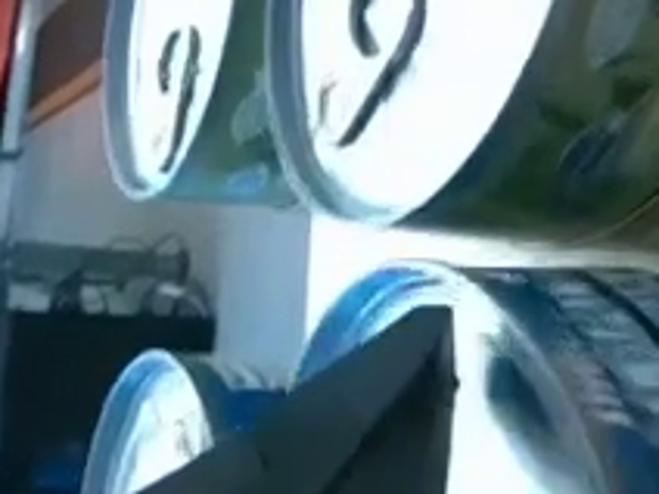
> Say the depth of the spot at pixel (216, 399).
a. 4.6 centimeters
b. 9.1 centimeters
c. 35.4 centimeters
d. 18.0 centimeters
d. 18.0 centimeters
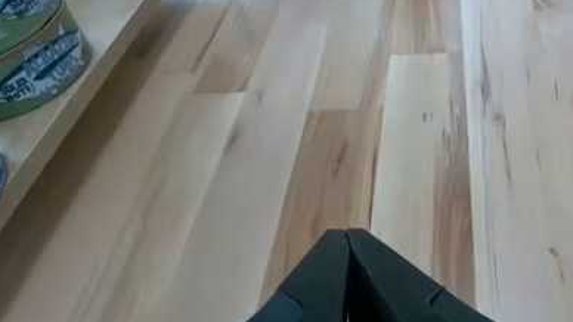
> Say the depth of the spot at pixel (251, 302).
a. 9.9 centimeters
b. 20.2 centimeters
b. 20.2 centimeters
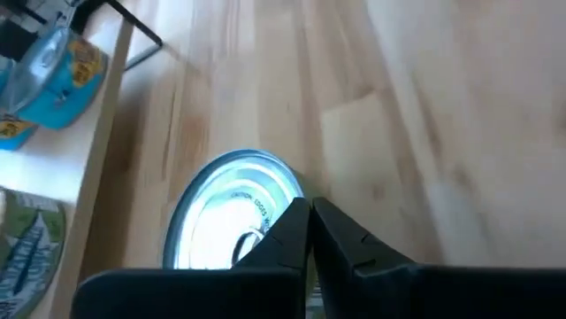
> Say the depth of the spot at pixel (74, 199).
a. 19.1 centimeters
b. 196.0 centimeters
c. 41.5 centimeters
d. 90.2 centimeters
a. 19.1 centimeters
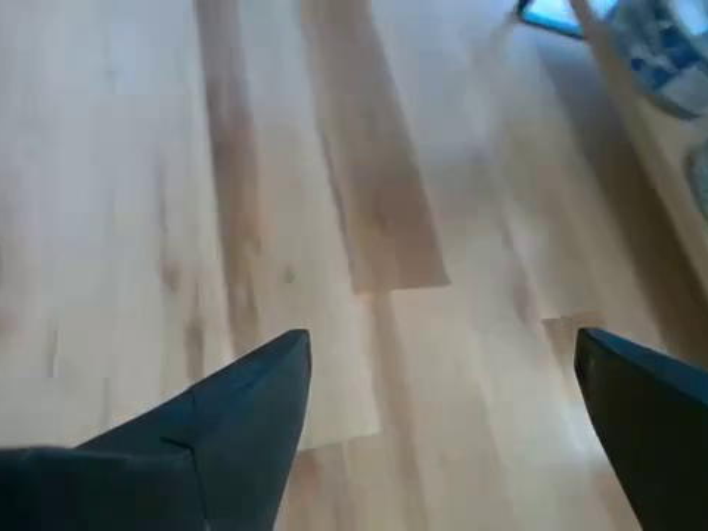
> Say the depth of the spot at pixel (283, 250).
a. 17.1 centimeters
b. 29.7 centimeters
a. 17.1 centimeters
